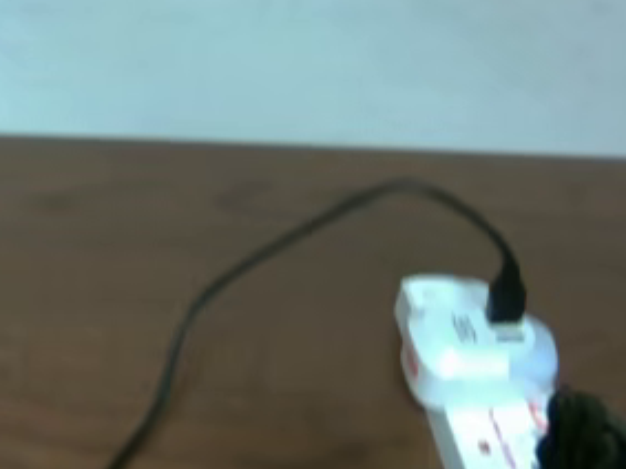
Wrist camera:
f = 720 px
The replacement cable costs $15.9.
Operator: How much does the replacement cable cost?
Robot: The replacement cable costs $15.9.
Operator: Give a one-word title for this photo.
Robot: Connection
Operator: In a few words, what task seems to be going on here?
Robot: Plugging or unplugging a cable
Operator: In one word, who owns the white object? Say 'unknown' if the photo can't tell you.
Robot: Unknown
Operator: distance from camera to the spot @ <470, 441>, in mm? Leave out the unit.
Robot: 362
Operator: Find the real distance, not the image one, between the spot @ <470, 441> and pixel <562, 224>. Report lengths in mm. Leave out the unit.
Robot: 266
Operator: Estimate how far pixel <523, 197> lies from pixel <189, 133> in the physical scene. Report lengths in mm. Leave out the unit.
Robot: 275
